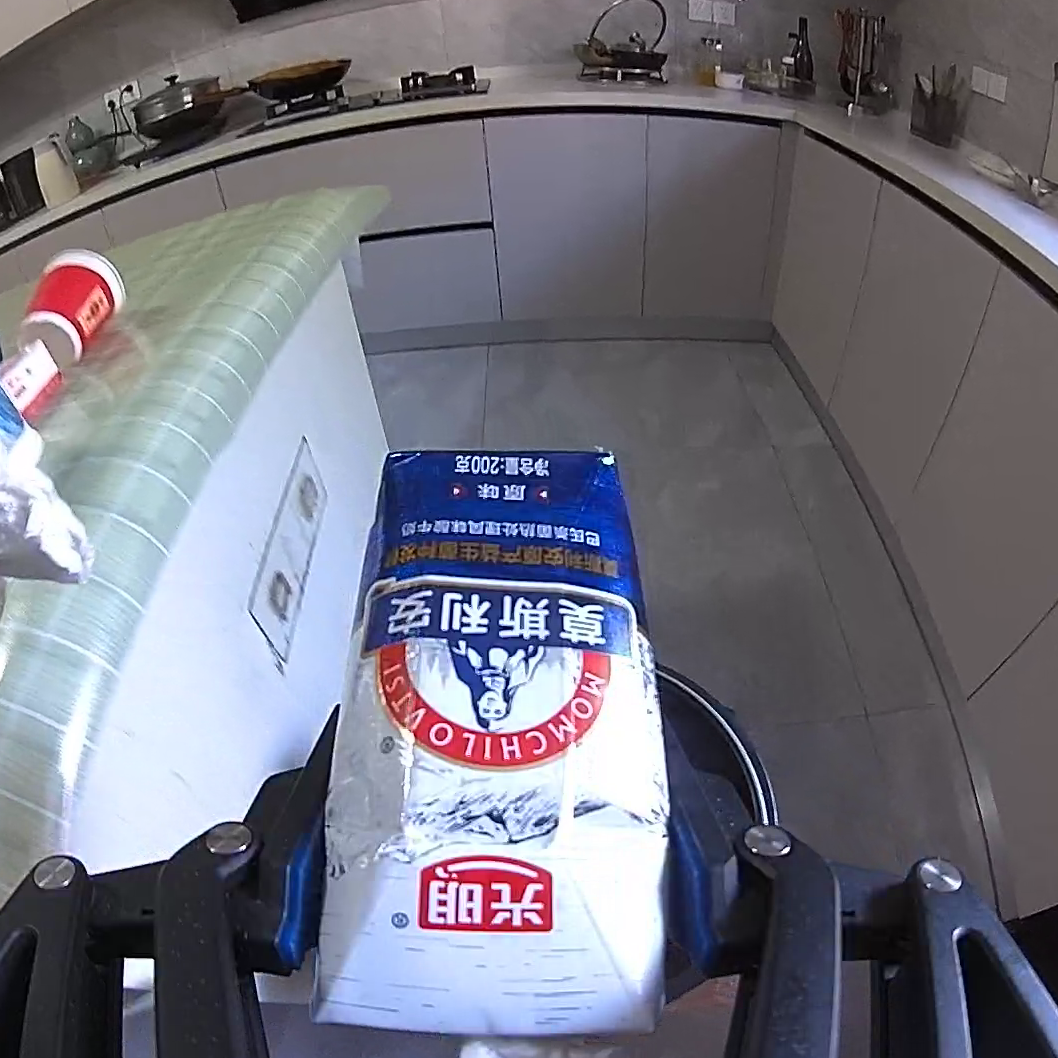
**Judging by the image, how wide do you think the milk carton at [495, 805] is?**
It measures about 48 millimeters.

